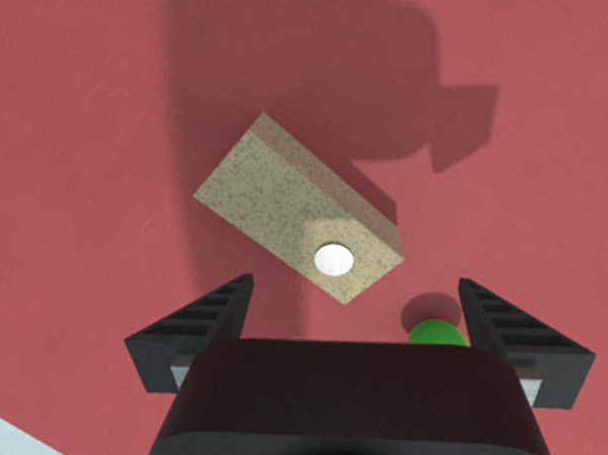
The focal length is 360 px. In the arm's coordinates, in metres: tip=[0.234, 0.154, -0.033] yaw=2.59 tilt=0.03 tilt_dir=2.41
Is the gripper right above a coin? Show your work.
Coin: at (333, 259)
Where the gripper would land: (354, 249)
Error right in the image ~ -0.011 m
Error up in the image ~ -0.005 m
Image right, in the arm's axes = (cos(yaw), sin(yaw)) = (cos(2.59), sin(2.59)) = (-0.852, 0.524)
Image up, in the arm's axes = (-sin(yaw), cos(yaw)) = (-0.524, -0.852)
Move = error right * image right + error up * image up = -0.011 * (-0.852, 0.524) + (-0.005) * (-0.524, -0.852) = (0.012, -0.002) m
Target = tip + move = (0.234, 0.154) + (0.012, -0.002) = (0.246, 0.152) m
Distance to move = sqrt(0.012**2 + (-0.002)**2) = 0.012 m
Lined up (within 0.02 m)? 0.012 < 0.02, so yes
